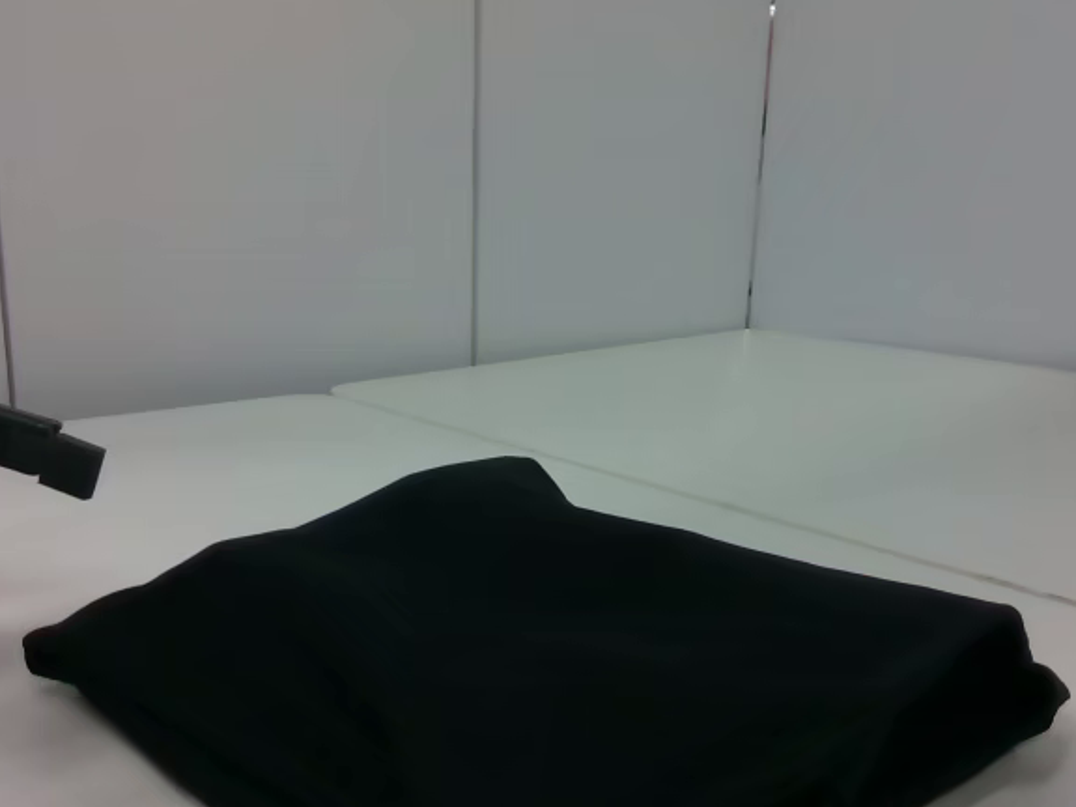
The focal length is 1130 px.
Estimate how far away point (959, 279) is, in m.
1.12
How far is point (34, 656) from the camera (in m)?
0.40
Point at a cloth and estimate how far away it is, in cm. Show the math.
Location: (320, 693)
Endpoints: (30, 667), (1043, 667)
Span in pixels = 1043 - 30 = 1013 px
Actual span ≈ 33.7 cm
Distance from the camera = focal length * actual span / span in pixels = 1130 * 33.7 / 1013 = 37.6 cm
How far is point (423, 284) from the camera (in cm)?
100.7
